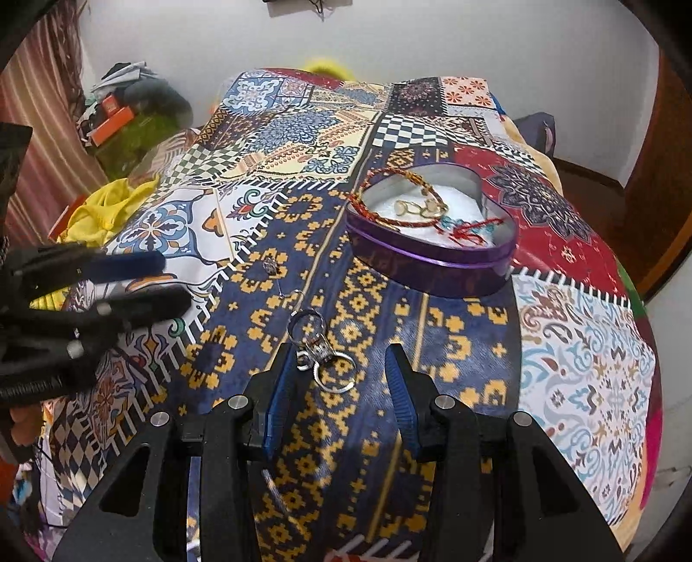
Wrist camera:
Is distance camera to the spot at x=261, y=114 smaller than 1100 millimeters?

yes

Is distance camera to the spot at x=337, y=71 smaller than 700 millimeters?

no

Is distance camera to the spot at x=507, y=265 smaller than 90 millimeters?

no

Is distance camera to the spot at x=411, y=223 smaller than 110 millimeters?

no

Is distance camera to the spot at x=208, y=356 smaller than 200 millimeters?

yes

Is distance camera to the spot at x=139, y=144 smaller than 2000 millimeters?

yes

